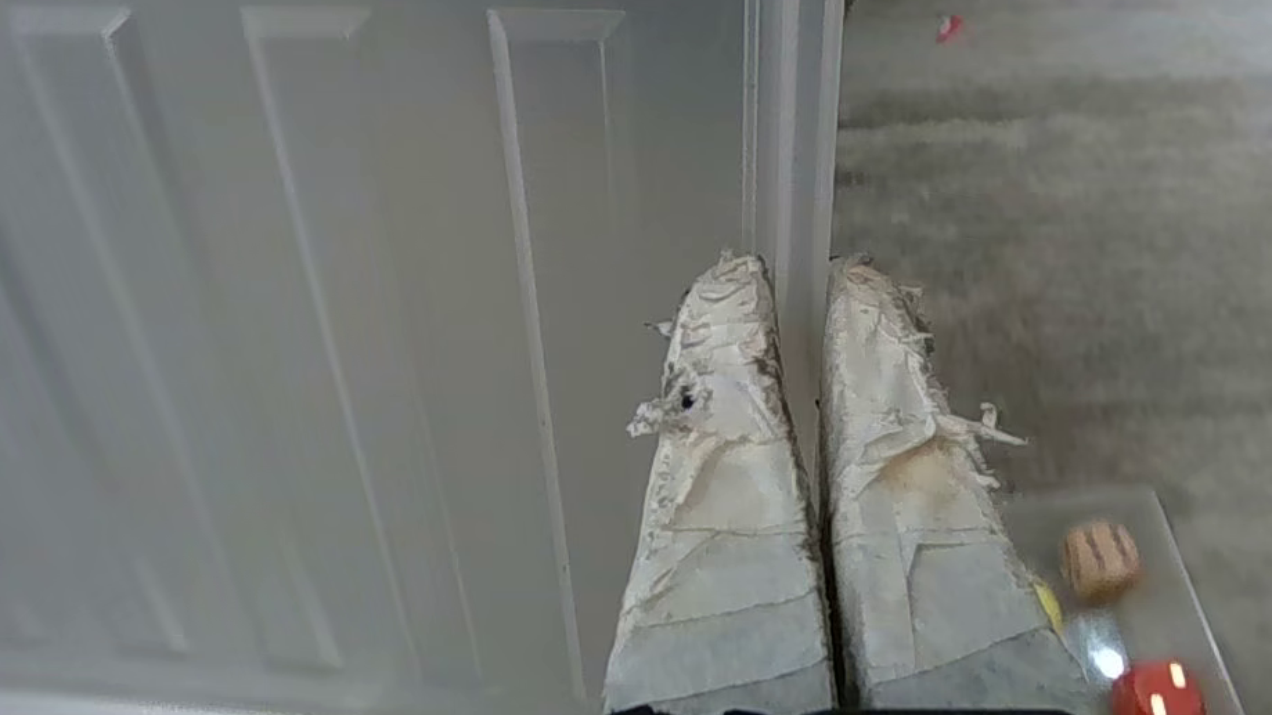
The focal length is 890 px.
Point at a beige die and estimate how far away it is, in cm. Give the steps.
Location: (1099, 559)
Endpoints: (1090, 520), (1111, 603)
Apparent size = sqrt((1111 - 1090)**2 + (603 - 520)**2) = 86 px
Actual size ~ 6.5 cm
Depth = focal length * actual size / apparent size = 890 * 6.5 / 86 = 67.3 cm
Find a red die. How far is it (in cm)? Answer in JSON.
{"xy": [1157, 703], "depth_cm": 62.7}
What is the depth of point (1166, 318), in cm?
89.6
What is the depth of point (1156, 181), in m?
1.016
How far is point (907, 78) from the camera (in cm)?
115.3
